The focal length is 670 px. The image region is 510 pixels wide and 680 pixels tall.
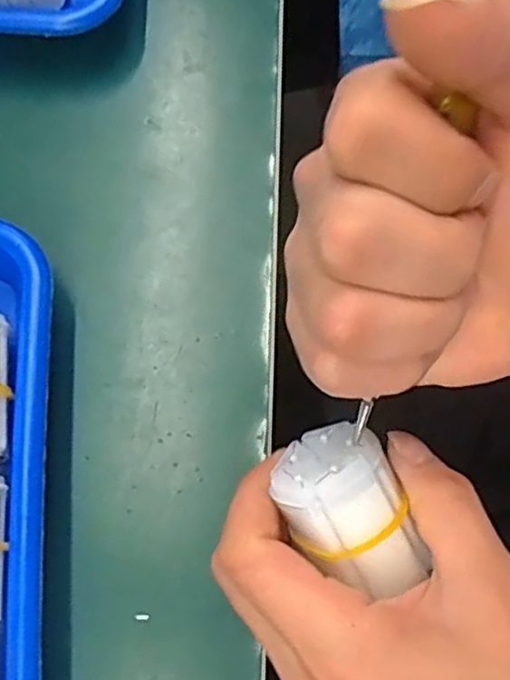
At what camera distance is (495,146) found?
6.52 inches

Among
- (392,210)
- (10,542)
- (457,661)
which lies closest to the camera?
(392,210)

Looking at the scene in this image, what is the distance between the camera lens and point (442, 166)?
0.481ft

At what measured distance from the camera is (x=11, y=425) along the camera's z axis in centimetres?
27.3

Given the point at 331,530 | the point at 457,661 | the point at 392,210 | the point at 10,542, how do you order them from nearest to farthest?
the point at 392,210, the point at 457,661, the point at 331,530, the point at 10,542

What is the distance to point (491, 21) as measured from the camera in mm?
135

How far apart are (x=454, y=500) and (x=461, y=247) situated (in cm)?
9.0

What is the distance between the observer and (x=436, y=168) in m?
0.147

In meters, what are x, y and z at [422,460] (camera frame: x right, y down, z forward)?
(0.056, 0.040, 0.219)

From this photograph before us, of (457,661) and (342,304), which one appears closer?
(342,304)

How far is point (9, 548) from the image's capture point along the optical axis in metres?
0.260

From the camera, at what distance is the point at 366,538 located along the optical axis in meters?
0.208

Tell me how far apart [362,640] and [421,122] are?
140 mm

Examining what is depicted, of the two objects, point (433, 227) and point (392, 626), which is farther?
point (392, 626)

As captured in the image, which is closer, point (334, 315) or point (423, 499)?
point (334, 315)

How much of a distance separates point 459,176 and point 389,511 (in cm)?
11.0

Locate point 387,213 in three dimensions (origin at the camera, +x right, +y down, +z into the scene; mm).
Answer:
(30, -28, 150)

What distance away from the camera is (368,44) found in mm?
609

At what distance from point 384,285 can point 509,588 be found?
0.107 metres

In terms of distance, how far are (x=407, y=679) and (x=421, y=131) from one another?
147mm

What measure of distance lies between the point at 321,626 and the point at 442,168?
0.131 metres

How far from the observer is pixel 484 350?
20.0 cm

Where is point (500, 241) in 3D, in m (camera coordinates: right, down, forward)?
(0.066, -0.026, 0.178)
